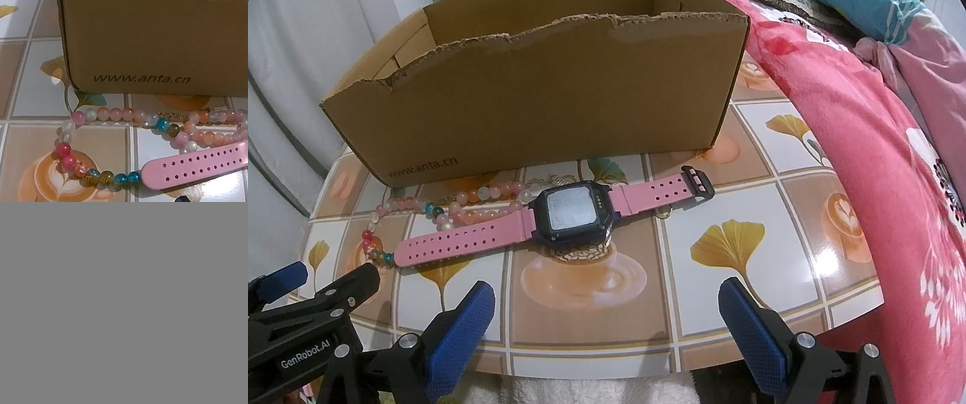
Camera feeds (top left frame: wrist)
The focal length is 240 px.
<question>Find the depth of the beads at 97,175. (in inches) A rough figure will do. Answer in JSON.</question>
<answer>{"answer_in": 6}</answer>
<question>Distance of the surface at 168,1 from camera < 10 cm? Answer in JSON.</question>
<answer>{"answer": false}</answer>
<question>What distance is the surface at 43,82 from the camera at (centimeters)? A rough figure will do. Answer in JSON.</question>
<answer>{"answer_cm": 20}</answer>
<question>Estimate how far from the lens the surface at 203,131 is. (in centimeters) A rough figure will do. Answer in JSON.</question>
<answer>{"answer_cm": 19}</answer>
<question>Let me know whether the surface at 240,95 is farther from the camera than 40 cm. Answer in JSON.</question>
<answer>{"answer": false}</answer>
